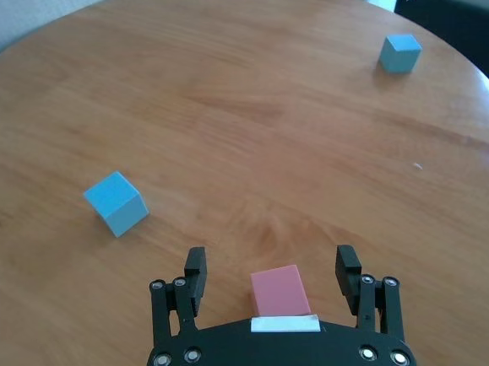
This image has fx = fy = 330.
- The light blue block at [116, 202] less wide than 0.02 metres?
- No
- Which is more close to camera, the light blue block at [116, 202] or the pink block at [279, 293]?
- The pink block
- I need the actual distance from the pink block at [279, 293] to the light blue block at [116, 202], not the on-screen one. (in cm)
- 13 centimetres
